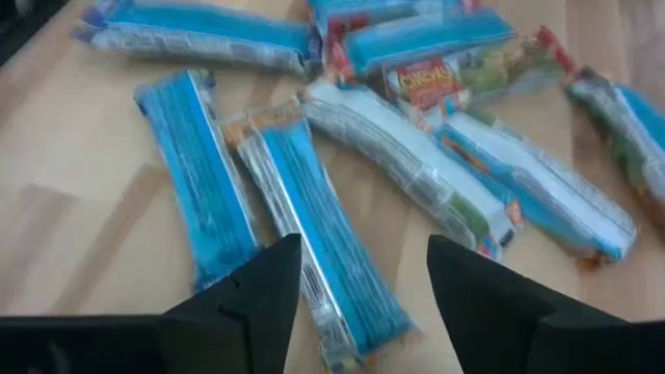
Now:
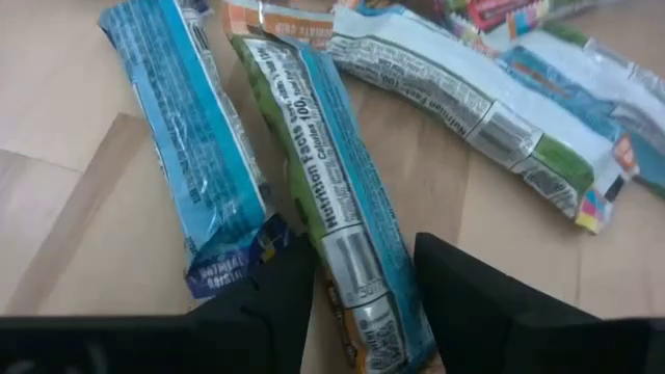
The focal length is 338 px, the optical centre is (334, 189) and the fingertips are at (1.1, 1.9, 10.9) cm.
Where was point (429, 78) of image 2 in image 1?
[379, 142]
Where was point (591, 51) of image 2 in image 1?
[497, 129]
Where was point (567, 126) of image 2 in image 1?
[472, 187]
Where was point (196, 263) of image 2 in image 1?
[201, 277]
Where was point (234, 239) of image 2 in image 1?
[230, 261]
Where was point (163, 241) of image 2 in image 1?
[176, 261]
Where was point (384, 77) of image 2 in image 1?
[348, 136]
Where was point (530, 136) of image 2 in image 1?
[445, 192]
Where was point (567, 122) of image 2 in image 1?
[473, 184]
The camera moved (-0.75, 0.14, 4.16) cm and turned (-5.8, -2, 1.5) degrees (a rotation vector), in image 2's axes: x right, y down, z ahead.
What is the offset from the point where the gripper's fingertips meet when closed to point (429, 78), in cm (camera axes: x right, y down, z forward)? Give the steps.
In image 1: (379, 142)
Lens distortion: small
With the camera's turn undone = (379, 142) rotated by (5.8, 2, -1.5) degrees = (390, 105)
Shift in x = 390 − 429 = -39 px
Pixels from centre = 390 − 334 = 56 px
Depth = (focal length × move right − pixels from centre × move ahead) / shift = (338 × (-0.75) − 56 × 4.16) / (-39) = (-253.5 − 232.96) / (-39) = -486.46 / (-39) = 12.5 cm
Right of the camera = (x − centre x) × depth / focal length = (429 − 334) × 12.5 / 338 = 3.5 cm
Down from the camera = (y − centre y) × depth / focal length = (78 − 189) × 12.5 / 338 = -4.1 cm
From the fingertips = (right, down, depth) − fingertips = (3.5, -4.1, 12.5) − (1.1, 1.9, 10.9) = (2.4, -6.0, 1.6) cm
Would closing now pinch that exact spot? no
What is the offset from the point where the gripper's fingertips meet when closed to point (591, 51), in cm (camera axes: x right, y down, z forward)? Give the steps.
In image 1: (497, 129)
Lens distortion: small
With the camera's turn undone = (497, 129) rotated by (5.8, 2, -1.5) degrees = (514, 87)
Shift in x = 514 − 591 = -77 px
Pixels from centre = 514 − 334 = 180 px
Depth = (focal length × move right − pixels from centre × move ahead) / shift = (338 × (-0.75) − 180 × 4.16) / (-77) = (-253.5 − 748.8) / (-77) = -1002.3 / (-77) = 13.0 cm
Right of the camera = (x − centre x) × depth / focal length = (591 − 334) × 13.0 / 338 = 9.9 cm
Down from the camera = (y − centre y) × depth / focal length = (51 − 189) × 13.0 / 338 = -5.3 cm
From the fingertips = (right, down, depth) − fingertips = (9.9, -5.3, 13.0) − (1.1, 1.9, 10.9) = (8.8, -7.2, 2.1) cm
Would closing now pinch that exact spot? no
